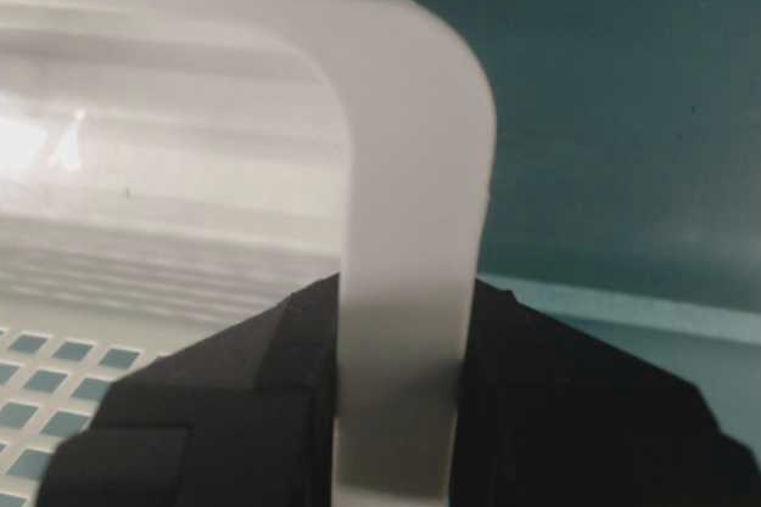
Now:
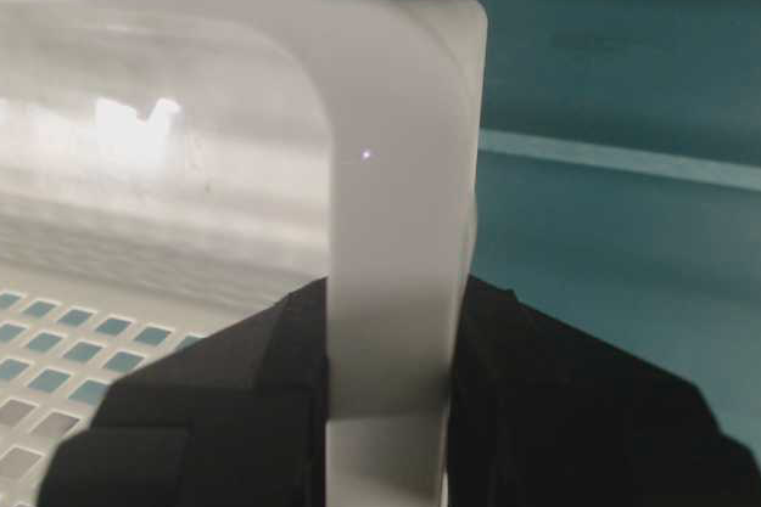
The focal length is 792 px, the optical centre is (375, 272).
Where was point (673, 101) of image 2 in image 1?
[601, 218]
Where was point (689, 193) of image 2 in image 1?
[626, 343]
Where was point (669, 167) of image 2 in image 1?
[596, 307]
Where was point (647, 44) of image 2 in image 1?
[559, 136]
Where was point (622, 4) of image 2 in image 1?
[521, 77]
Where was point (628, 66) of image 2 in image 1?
[533, 168]
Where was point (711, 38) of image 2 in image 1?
[656, 129]
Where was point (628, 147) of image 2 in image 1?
[538, 281]
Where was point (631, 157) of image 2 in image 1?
[542, 294]
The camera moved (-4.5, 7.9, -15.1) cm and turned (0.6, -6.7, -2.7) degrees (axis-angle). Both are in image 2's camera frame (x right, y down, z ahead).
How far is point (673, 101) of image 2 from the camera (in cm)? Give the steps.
Match in image 1: (601, 218)
Lens distortion: small
Without the rotation = (601, 218) rotated by (-0.6, 6.7, 2.7) degrees = (707, 238)
Shift in y = 238 - 101 = 137 px
Pixels from centre = 238 - 272 = -34 px
Depth = (focal length * move down - pixels from centre * move ahead) / shift = (792 * 7.9 - (-34) * (-15.1)) / 137 = (6256.8 - 513.4) / 137 = 5743.4 / 137 = 41.9 cm
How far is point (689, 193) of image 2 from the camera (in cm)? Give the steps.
Match in image 1: (626, 343)
Lens distortion: small
Without the rotation = (626, 343) rotated by (-0.6, 6.7, 2.7) degrees = (729, 369)
Shift in y = 369 - 193 = 176 px
Pixels from centre = 369 - 272 = 97 px
Depth = (focal length * move down - pixels from centre * move ahead) / shift = (792 * 7.9 - 97 * (-15.1)) / 176 = (6256.8 - (-1464.7)) / 176 = 7721.5 / 176 = 43.9 cm
